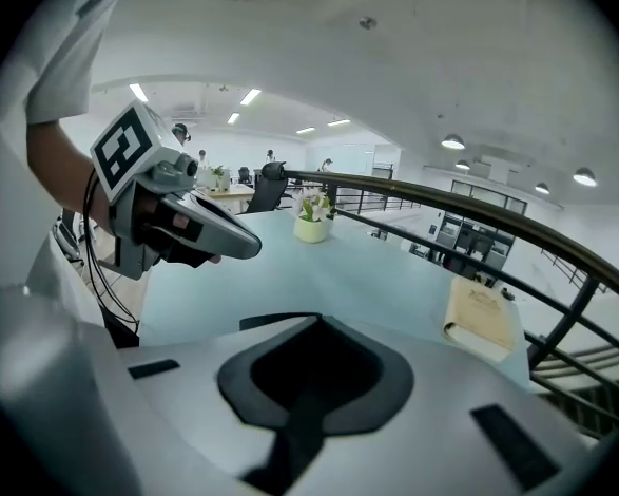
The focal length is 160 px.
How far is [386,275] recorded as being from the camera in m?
0.415

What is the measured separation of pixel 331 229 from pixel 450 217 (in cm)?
753.9

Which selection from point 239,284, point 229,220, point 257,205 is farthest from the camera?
point 257,205

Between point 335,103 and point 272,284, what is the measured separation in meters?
3.178

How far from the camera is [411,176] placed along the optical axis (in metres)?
4.993

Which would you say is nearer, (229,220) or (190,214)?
(190,214)

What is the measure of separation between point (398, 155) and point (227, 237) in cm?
595.3

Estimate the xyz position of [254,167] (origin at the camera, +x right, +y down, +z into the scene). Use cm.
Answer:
(-229.3, -328.0, 590.3)

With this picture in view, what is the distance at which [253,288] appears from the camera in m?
0.347

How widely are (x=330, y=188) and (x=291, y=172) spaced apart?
1.475ft

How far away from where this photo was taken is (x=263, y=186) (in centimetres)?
139.8

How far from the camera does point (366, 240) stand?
63.4 cm

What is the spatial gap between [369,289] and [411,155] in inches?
254.92

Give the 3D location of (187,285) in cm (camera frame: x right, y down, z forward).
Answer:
(-29.0, 9.1, 32.5)

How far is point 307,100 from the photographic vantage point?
6.436 feet

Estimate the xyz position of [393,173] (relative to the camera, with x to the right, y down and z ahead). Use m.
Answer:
(2.832, -2.504, 4.584)

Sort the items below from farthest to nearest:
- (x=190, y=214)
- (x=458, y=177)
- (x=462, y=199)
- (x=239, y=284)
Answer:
(x=458, y=177) → (x=462, y=199) → (x=239, y=284) → (x=190, y=214)

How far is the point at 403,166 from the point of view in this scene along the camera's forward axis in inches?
178.01

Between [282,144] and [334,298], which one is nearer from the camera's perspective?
[334,298]

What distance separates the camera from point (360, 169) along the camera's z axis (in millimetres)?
5201

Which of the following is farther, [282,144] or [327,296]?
[282,144]

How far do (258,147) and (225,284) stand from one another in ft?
22.950

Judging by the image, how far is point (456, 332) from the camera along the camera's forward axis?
207 millimetres
